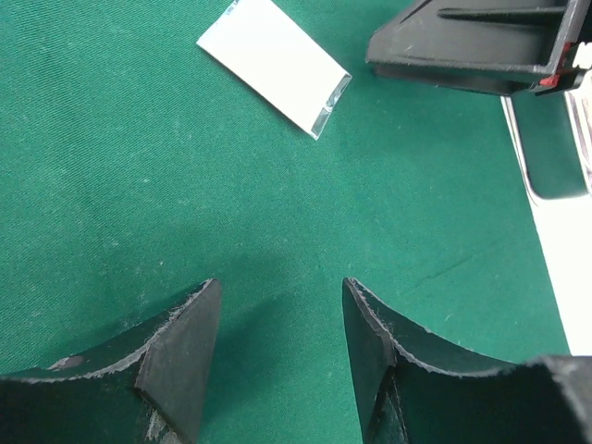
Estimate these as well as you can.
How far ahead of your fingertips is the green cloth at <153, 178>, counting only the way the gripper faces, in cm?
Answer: 3.4cm
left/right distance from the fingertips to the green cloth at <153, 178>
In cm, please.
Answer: Left 5.3cm
